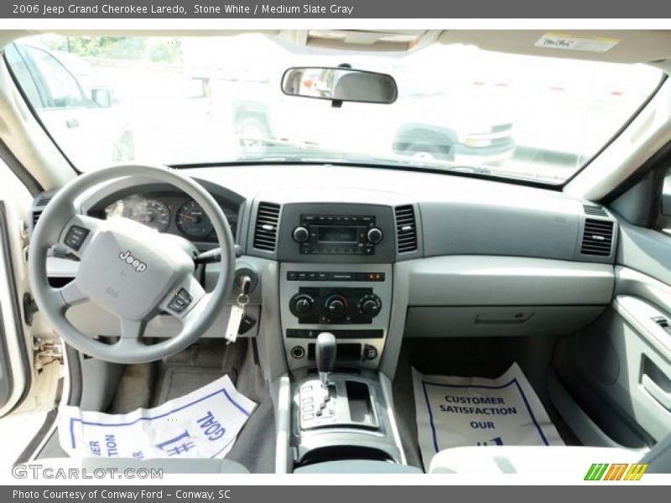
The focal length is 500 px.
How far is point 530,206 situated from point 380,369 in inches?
42.1

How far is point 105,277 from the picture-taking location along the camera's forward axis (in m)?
1.65

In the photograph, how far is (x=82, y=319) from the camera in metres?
2.18

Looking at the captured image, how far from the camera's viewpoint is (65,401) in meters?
2.40

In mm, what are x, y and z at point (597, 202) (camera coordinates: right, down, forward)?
(1341, -251, 2568)

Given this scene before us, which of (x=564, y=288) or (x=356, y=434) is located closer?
(x=356, y=434)

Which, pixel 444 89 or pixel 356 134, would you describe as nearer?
pixel 356 134

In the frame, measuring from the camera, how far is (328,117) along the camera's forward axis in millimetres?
3367

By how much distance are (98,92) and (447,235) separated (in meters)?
2.21

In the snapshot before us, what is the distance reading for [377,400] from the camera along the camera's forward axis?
2.15 metres

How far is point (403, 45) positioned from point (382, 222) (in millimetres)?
920

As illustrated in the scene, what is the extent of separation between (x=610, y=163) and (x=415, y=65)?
196 centimetres

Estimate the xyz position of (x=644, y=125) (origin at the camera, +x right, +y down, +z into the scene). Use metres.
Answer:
(1.36, -0.56, 2.22)

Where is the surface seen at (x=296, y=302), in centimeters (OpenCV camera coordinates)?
(-17, 22, 222)

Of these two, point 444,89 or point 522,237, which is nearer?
point 522,237

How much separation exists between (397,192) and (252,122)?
1484 millimetres

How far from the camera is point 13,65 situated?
1.96 m

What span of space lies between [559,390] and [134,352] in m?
2.28

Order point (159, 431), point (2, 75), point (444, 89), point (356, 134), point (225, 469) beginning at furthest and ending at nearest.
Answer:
point (444, 89), point (356, 134), point (159, 431), point (2, 75), point (225, 469)

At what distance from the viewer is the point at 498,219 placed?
2414 millimetres

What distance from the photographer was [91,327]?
7.23 feet

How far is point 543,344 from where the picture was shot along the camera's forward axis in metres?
2.93

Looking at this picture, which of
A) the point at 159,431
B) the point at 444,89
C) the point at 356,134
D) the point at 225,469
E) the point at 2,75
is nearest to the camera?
the point at 225,469
